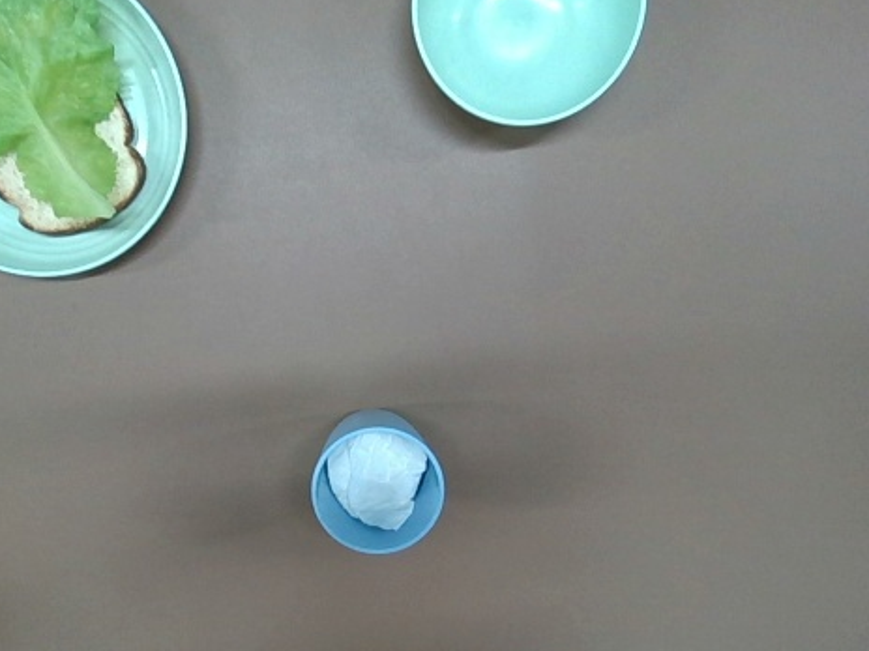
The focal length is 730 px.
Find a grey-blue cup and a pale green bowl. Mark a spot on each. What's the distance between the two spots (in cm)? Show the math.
Grey-blue cup: pixel (356, 535), depth ≈ 45.3 cm
Pale green bowl: pixel (527, 32), depth ≈ 45.5 cm
Offset across the image ≈ 33.5 cm
Depth offset = 45.5 − 45.3 = 0.2 cm
Straight-line distance = √(offset across the image² + depth offset²) = √(33.5² + 0.2²) = 33.5 cm
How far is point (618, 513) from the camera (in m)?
0.538
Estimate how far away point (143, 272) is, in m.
0.502
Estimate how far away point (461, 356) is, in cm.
51.3
